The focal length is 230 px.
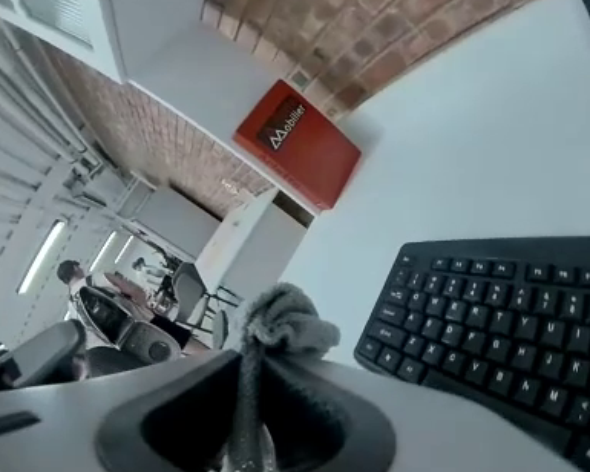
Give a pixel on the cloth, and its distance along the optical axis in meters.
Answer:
(278, 324), 0.102 meters

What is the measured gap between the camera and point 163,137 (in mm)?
1285

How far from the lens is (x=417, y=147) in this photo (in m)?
0.37

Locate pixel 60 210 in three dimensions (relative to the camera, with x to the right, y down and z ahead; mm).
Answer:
(-3382, -393, 2351)

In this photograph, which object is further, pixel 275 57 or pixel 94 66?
pixel 275 57

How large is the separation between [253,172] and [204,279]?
0.64 metres

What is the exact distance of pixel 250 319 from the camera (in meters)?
0.10

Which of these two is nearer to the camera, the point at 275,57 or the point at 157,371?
the point at 157,371

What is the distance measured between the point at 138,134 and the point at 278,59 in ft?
4.77

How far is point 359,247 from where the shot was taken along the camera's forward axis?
1.161 feet

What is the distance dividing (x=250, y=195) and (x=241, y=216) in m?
0.14

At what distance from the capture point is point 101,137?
1.96 meters

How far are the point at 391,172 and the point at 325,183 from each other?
5.54 inches

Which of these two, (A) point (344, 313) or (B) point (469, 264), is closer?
(B) point (469, 264)

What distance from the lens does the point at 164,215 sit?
2.17 metres

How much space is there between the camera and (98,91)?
1.03 meters

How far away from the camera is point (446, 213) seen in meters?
0.26

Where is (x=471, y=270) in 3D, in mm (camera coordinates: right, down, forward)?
(152, 28, 179)
